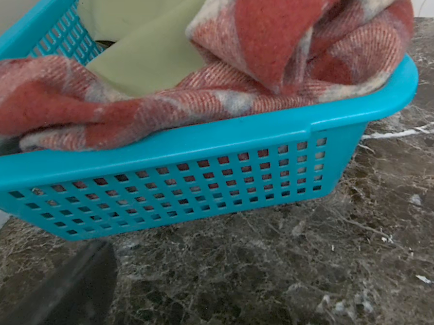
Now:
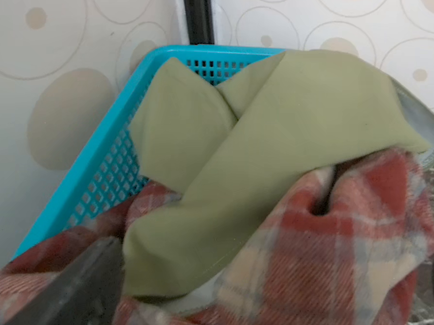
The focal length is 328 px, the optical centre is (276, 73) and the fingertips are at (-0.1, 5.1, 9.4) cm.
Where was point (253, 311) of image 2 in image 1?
out of view
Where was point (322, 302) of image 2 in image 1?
out of view
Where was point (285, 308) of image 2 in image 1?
out of view
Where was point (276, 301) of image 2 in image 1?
out of view
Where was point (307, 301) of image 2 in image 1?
out of view
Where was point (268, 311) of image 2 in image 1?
out of view
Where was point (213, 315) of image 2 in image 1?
[193, 82]
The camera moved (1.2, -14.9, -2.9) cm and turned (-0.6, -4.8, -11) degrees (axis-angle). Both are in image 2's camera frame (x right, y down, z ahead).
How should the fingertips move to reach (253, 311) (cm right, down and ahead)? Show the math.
In image 1: out of view, so can't triangulate
Depth: about 16.3 cm
Right of the camera: about -1.1 cm
Down from the camera: about 11.1 cm
Offset = (right, down, depth) - fingertips = (-1.1, 11.1, 16.3) - (-0.1, 5.1, 9.4) = (-1.0, 6.0, 6.9) cm
Would closing now pinch that exact spot? no
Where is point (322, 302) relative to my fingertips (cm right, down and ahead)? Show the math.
In image 1: out of view, so can't triangulate
Depth: about 15.3 cm
Right of the camera: about 2.2 cm
Down from the camera: about 10.0 cm
Offset = (right, down, depth) - fingertips = (2.2, 10.0, 15.3) - (-0.1, 5.1, 9.4) = (2.3, 4.9, 5.9) cm
Would closing now pinch that exact spot? no
